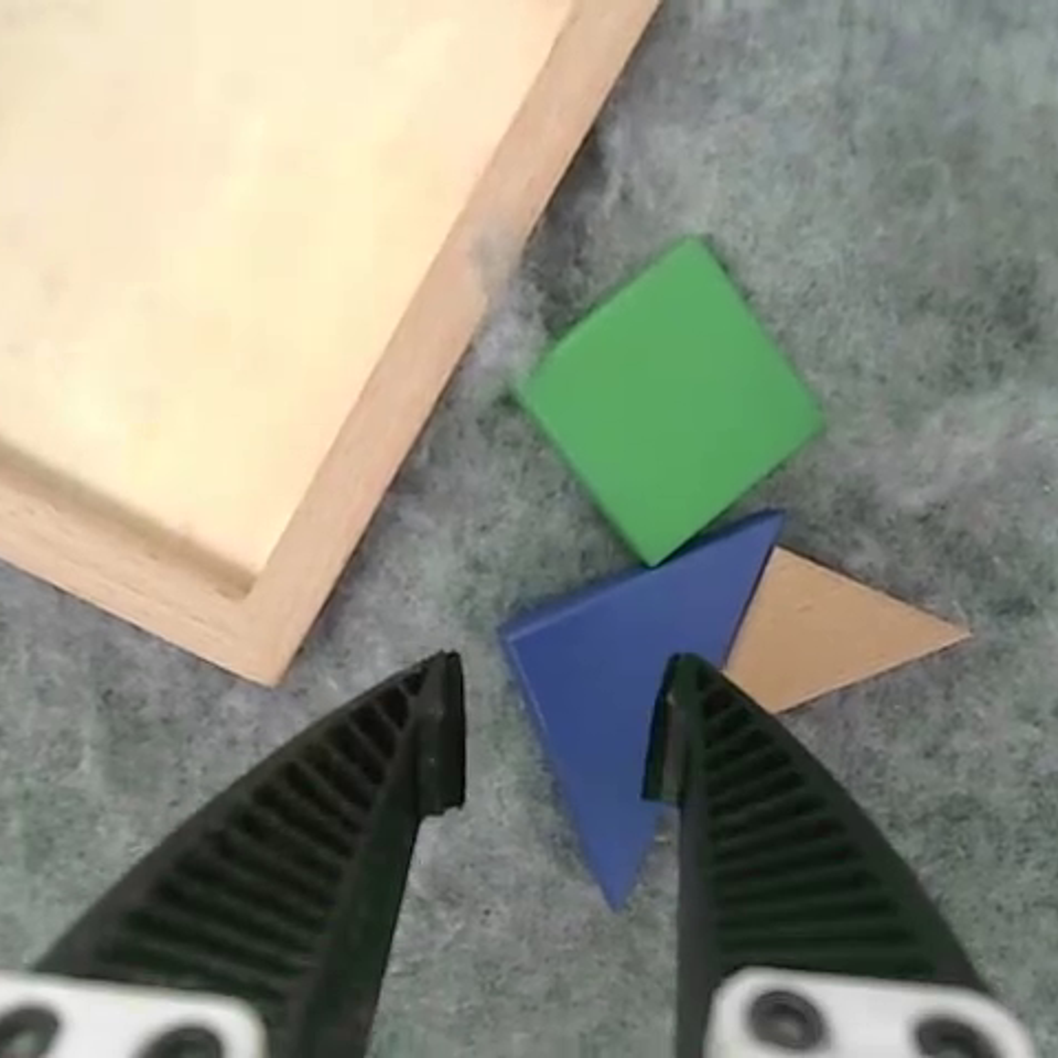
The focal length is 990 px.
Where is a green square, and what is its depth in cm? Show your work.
Pixel: (668, 397)
Endpoints: (578, 474), (763, 328)
Size in the image = √((763 - 578)² + (474 - 328)²) = 236 px
Physical size ≈ 3.6 cm
Depth = focal length × physical size / size in the image = 990 × 3.6 / 236 = 15.1 cm
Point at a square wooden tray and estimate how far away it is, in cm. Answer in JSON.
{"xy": [157, 263], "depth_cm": 14.8}
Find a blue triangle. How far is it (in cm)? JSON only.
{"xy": [589, 655], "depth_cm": 15.3}
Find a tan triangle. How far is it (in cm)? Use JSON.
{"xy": [818, 633], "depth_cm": 15.6}
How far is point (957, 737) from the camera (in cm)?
16.8
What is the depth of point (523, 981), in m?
0.165
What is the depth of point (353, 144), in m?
0.149
